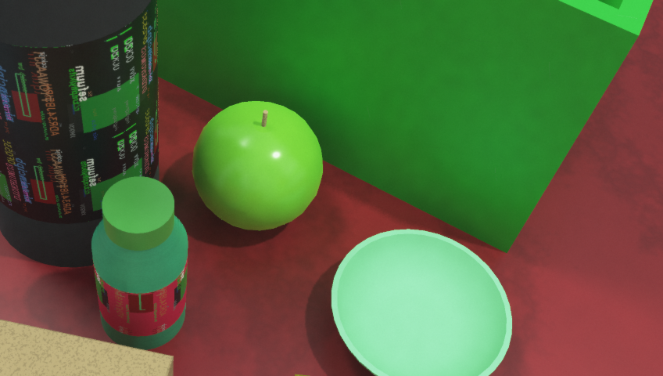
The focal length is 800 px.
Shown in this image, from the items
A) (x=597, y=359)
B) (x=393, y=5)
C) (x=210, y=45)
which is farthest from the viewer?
(x=210, y=45)

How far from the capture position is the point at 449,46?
390 mm

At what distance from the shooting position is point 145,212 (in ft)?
1.100

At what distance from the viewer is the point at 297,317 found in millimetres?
423

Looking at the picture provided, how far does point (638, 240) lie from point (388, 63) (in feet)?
0.671

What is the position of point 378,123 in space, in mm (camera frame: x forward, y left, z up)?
(449, -26, 36)

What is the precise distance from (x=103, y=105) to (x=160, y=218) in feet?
0.175

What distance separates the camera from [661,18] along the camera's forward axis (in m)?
0.645

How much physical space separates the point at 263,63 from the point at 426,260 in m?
0.146

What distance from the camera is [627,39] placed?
344mm

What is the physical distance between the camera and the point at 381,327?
0.423m

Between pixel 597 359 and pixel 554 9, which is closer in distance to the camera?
pixel 554 9

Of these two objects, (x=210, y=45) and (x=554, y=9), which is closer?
(x=554, y=9)

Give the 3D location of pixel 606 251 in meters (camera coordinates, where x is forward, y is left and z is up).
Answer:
(0.485, -0.168, -0.039)

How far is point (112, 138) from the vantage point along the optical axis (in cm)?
35.5

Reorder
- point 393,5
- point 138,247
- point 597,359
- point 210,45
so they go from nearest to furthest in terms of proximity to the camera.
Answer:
point 138,247, point 393,5, point 597,359, point 210,45

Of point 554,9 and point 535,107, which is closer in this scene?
point 554,9

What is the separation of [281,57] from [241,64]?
0.102 ft

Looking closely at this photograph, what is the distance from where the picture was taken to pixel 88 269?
42.0 centimetres

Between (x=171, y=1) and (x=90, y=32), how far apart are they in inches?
6.51

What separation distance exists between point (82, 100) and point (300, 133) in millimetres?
127

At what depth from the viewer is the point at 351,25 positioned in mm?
411

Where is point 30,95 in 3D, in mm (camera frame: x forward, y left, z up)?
(319, 121, 37)
